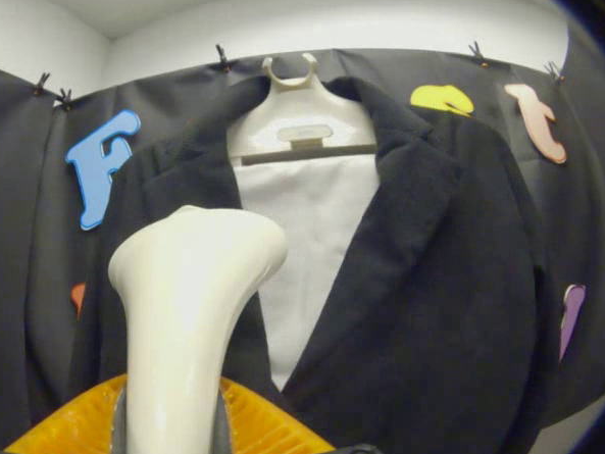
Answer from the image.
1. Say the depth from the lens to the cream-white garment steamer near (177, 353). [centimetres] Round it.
Somewhere near 10 centimetres.
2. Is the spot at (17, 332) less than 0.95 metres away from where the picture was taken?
Yes
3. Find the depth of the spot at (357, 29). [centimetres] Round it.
The spot at (357, 29) sits about 108 centimetres away.
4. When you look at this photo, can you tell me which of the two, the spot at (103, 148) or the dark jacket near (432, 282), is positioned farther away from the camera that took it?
The spot at (103, 148) is further away.
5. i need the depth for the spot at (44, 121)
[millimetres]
Its depth is about 681 millimetres.
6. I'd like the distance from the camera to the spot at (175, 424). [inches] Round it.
I'd say 3 inches.
